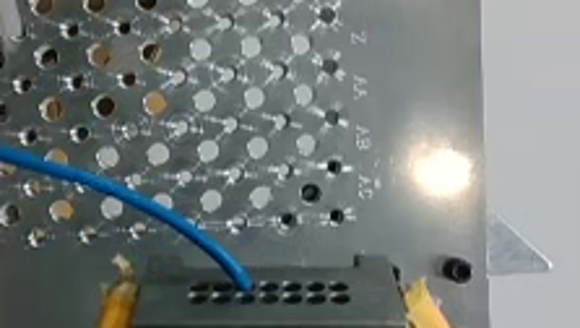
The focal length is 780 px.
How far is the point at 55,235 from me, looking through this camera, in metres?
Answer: About 0.307 metres.
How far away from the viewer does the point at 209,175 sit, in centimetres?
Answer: Close to 31.2 centimetres.
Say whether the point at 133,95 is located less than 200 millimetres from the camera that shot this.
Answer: no
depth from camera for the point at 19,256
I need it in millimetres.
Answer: 305 millimetres or so.
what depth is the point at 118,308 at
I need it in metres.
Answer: Maybe 0.124 metres.
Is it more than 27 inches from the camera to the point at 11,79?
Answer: no
